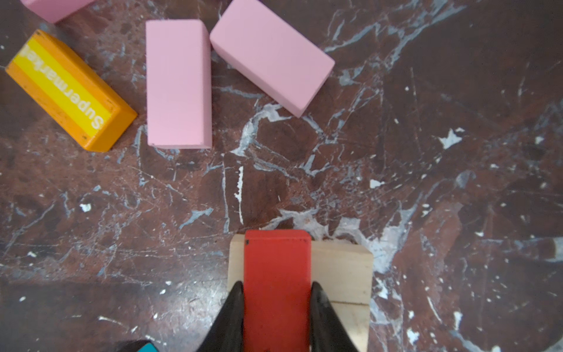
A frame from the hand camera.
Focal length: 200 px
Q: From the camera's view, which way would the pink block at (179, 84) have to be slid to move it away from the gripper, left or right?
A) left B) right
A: A) left
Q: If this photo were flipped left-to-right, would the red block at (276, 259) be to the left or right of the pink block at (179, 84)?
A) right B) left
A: B) left
